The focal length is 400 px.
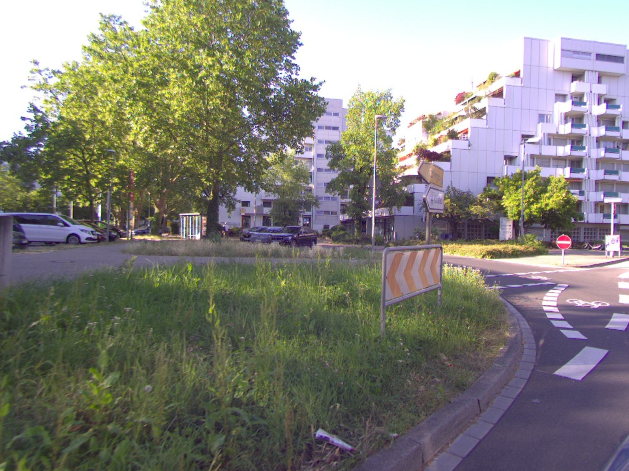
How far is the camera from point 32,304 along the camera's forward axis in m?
4.67

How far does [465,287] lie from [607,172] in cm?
5626

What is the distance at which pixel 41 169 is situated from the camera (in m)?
28.3

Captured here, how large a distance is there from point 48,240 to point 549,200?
43.0m

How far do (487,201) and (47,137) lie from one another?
134 ft

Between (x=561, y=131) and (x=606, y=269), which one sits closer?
(x=606, y=269)

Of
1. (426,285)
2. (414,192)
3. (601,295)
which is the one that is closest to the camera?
(426,285)

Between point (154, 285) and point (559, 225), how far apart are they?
51.2m

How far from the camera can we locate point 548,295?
29.6 ft

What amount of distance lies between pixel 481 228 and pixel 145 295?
167ft

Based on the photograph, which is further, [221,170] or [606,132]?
[606,132]

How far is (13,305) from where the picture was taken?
435cm

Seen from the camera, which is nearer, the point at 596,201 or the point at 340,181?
the point at 340,181

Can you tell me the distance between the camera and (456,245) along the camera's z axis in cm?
2383

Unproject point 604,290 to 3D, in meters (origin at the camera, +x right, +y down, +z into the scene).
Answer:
(7.26, 1.31, 9.90)

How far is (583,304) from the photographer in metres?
7.97

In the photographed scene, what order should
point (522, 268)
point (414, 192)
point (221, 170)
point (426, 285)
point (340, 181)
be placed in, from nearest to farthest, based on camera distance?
point (426, 285) < point (522, 268) < point (221, 170) < point (340, 181) < point (414, 192)

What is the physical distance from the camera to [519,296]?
8.93m

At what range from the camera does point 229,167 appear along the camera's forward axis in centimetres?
3331

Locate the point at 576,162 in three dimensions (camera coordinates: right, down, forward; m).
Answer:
(35.62, -9.59, 53.79)

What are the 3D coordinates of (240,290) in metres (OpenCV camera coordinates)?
(-1.13, 0.82, 6.23)

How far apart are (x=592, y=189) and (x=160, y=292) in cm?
6034

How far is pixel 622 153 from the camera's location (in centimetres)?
5106
